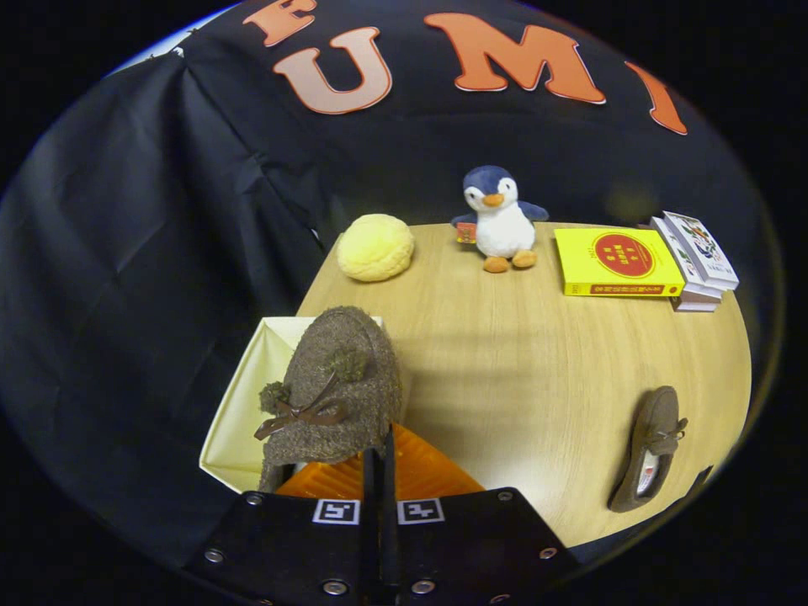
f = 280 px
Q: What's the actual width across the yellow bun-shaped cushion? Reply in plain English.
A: The real width of the yellow bun-shaped cushion is roughly 159 millimetres.
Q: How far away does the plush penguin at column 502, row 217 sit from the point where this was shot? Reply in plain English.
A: The plush penguin at column 502, row 217 appears at a camera distance of 450 millimetres.
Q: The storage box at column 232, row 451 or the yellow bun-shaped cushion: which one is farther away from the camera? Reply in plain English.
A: Between the storage box at column 232, row 451 and the yellow bun-shaped cushion, the more distant from the lens is the yellow bun-shaped cushion.
